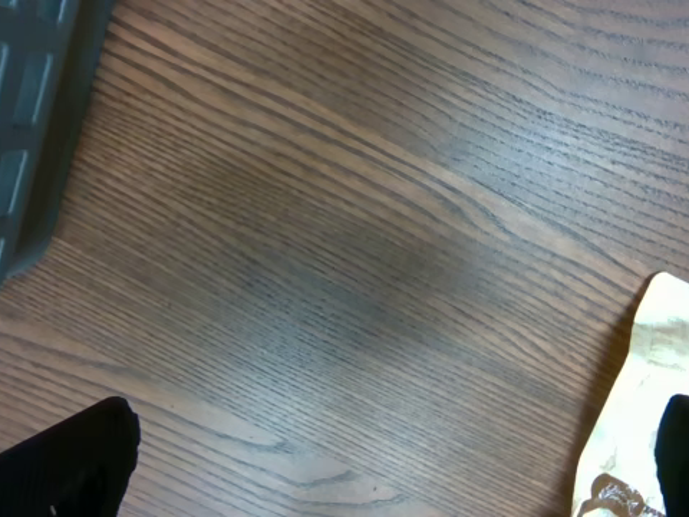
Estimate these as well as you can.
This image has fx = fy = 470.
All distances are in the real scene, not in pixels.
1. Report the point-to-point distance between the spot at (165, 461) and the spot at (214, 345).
7.6 centimetres.
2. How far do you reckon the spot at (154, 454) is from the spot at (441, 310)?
17.4 centimetres.
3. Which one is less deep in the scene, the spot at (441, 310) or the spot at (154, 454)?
The spot at (441, 310).
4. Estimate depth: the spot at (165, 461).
26.0 centimetres.
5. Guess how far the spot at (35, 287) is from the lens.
24.5 centimetres.
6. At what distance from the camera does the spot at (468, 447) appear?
23.6 centimetres.
